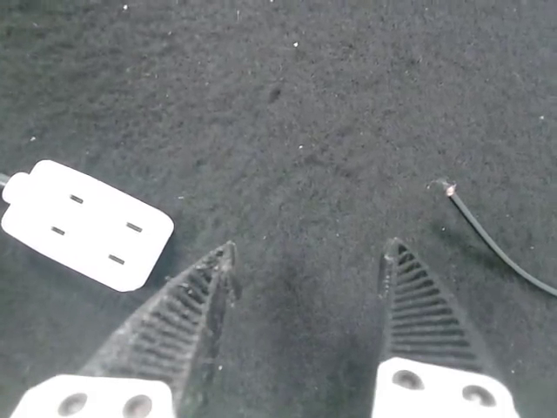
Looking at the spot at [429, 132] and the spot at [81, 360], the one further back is the spot at [429, 132].
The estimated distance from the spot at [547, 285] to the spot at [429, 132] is nine centimetres.
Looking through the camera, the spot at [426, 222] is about seventeen centimetres away.
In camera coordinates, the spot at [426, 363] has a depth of eight centimetres.
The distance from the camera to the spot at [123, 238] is thirteen centimetres.
